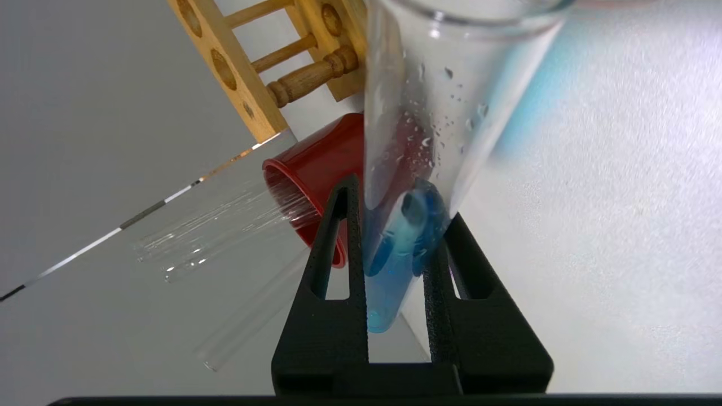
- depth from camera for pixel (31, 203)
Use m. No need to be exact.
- About 0.31 m
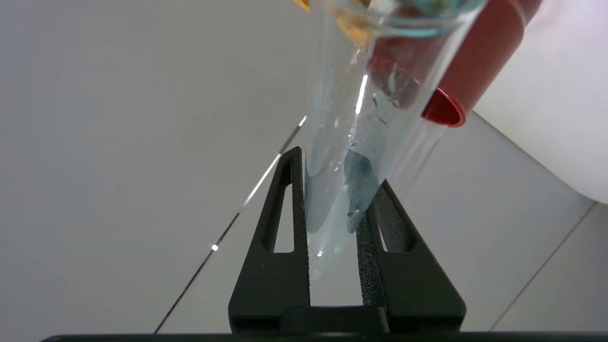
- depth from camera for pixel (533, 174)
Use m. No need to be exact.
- About 0.43 m
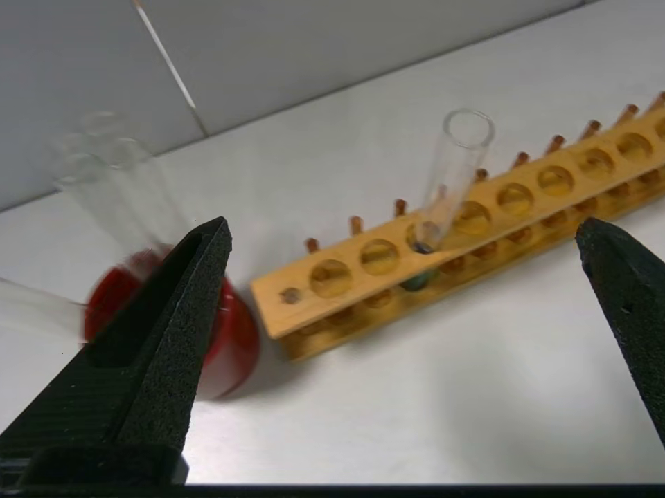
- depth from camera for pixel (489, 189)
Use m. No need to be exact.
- About 0.26 m
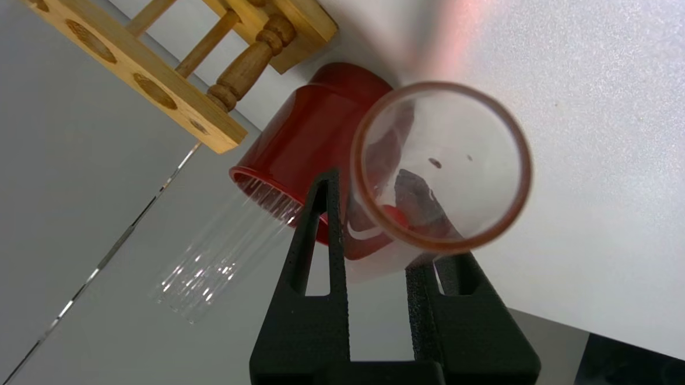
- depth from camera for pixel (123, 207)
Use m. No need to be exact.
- About 0.34 m
